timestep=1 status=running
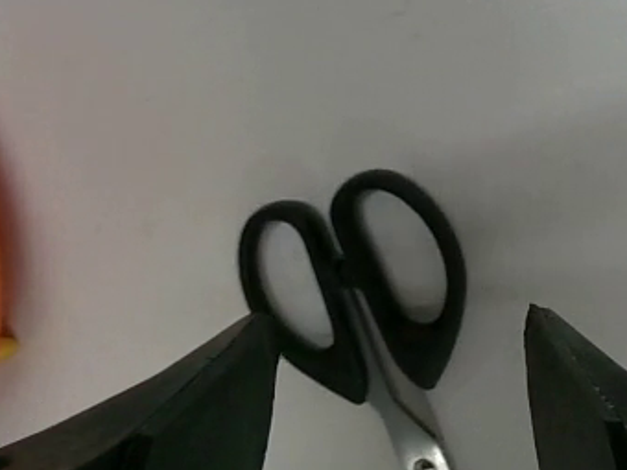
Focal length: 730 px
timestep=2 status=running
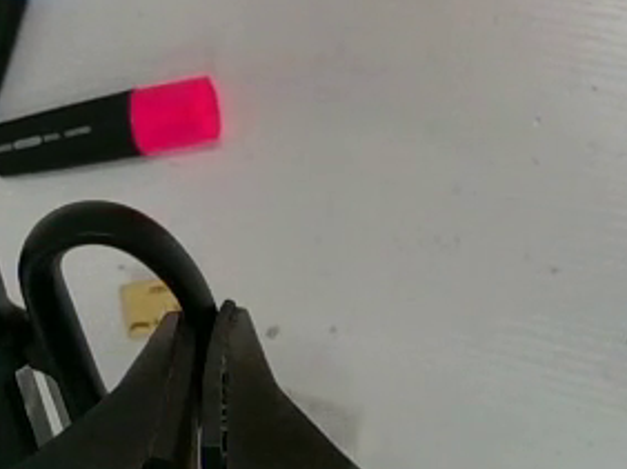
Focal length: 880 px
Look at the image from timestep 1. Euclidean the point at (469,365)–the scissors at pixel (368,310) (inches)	1.3
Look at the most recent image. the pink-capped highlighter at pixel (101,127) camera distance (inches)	13.6
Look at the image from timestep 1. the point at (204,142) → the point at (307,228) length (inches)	1.6
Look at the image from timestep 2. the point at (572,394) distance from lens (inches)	12.3
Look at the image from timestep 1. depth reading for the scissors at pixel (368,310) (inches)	8.0
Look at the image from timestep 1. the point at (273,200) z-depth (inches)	8.3
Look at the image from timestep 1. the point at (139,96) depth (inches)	8.7
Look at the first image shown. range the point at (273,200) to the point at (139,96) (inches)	2.0
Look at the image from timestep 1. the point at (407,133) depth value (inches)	7.4
